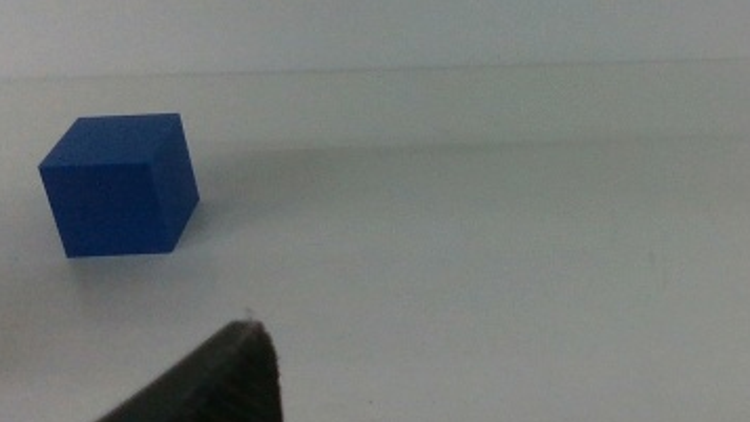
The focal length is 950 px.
The blue cube at column 120, row 183 sits 43.8 cm from the camera.
The blue cube at column 120, row 183 has a width of 6.8 cm.
